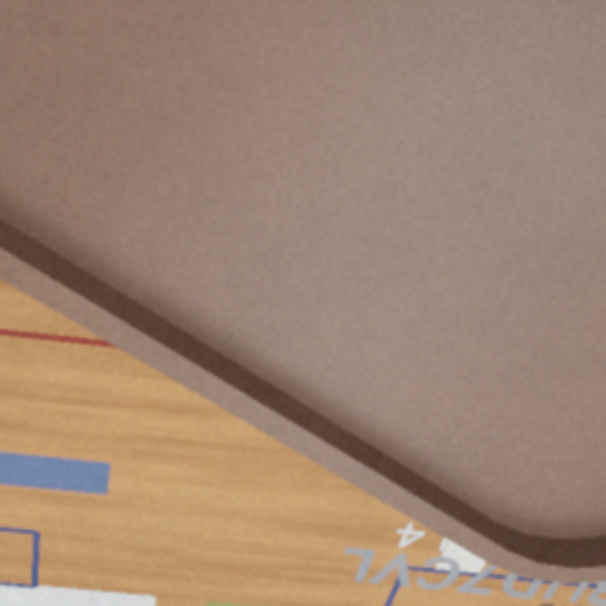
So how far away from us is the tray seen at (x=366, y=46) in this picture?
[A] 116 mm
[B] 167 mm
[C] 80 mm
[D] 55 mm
[A]
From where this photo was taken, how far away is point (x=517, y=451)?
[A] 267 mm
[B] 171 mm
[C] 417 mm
[B]
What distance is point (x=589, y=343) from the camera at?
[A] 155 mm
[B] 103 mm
[A]
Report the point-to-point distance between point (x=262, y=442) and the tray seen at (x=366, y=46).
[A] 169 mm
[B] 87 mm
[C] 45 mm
[B]
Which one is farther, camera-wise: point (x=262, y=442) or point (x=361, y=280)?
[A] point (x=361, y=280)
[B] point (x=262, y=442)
[B]
